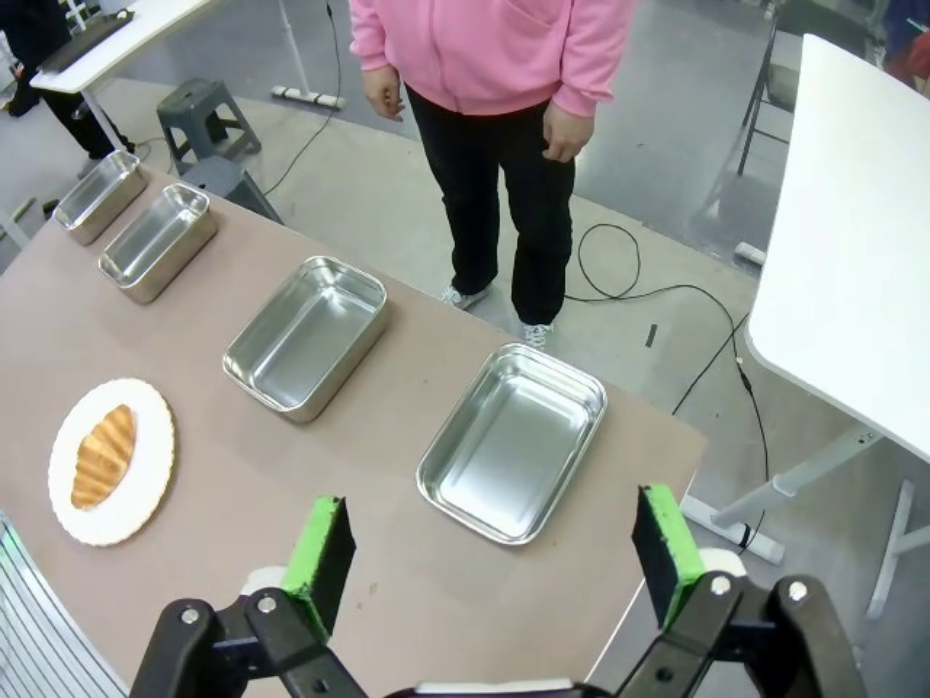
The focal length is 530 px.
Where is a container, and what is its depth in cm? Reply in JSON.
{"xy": [499, 466], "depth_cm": 53.4}
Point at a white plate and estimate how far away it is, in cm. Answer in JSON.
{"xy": [121, 515], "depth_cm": 51.2}
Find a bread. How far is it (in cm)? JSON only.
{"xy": [105, 451], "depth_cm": 52.2}
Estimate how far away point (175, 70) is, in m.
2.85
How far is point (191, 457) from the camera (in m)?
0.56
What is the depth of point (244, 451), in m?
0.56
